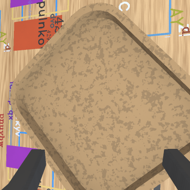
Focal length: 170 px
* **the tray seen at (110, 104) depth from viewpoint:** 16.1cm
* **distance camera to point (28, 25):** 19.1cm
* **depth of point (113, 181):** 15.8cm
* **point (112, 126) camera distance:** 16.0cm
